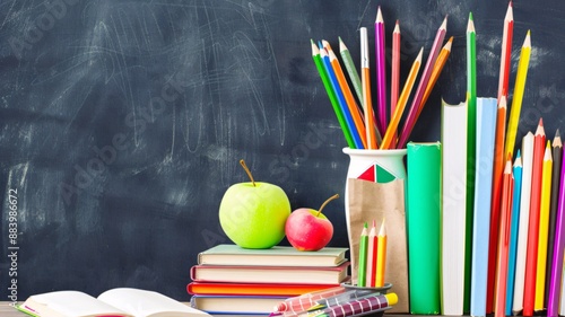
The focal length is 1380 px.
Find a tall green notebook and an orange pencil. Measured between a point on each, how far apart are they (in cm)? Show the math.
Tall green notebook: at (424, 226), depth ≈ 140.3 cm
Orange pencil: at (496, 193), depth ≈ 139.2 cm
Gap in the image plane ≈ 7.9 cm
Depth gap = 140.3 - 139.2 = 1.1 cm
Distance = √(gap in the image plane² + depth gap²) = √(7.9² + 1.1²) = 8.0 cm
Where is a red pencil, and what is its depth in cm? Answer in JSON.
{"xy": [533, 218], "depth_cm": 138.8}
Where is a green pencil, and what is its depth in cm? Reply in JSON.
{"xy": [470, 159], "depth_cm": 139.5}
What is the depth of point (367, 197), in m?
1.419
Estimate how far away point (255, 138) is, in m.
1.528
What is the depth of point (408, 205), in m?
1.413
